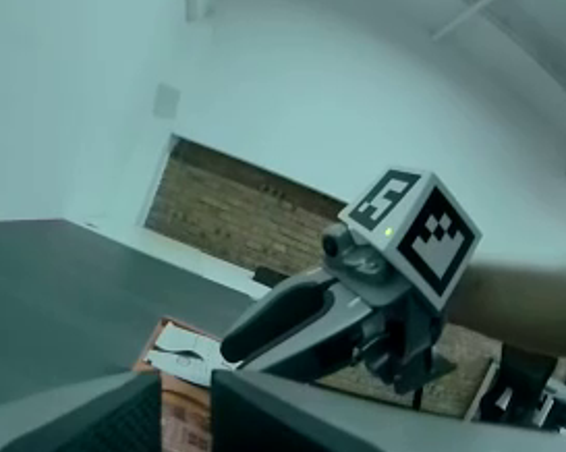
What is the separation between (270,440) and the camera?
78 mm

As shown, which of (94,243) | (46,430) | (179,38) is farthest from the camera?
(179,38)

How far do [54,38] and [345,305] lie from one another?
826 millimetres

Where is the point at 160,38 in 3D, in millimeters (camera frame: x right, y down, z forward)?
(-540, -925, 1304)

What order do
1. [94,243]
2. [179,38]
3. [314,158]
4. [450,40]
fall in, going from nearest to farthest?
[94,243]
[179,38]
[314,158]
[450,40]

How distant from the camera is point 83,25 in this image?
0.644m

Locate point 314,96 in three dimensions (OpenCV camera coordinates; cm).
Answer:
(22.7, -83.1, 201.0)

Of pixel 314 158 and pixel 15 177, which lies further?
pixel 314 158

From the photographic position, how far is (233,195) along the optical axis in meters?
2.037

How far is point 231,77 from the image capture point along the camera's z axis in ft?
6.085

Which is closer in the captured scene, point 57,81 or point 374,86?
point 57,81

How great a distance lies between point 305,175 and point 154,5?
128.8 cm

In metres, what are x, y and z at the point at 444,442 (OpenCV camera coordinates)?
(0.036, 0.043, 0.058)

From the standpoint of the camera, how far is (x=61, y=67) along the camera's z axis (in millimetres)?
621

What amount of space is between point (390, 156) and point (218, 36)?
1.380 metres

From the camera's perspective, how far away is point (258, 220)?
2.089m

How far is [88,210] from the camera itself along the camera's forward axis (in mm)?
1221

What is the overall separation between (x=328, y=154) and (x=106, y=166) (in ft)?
4.444

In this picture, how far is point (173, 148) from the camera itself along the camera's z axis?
1.905m

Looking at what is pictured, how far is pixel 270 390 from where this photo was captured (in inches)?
3.69

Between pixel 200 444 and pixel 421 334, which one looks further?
pixel 421 334

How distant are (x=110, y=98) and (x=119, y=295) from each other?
862 millimetres
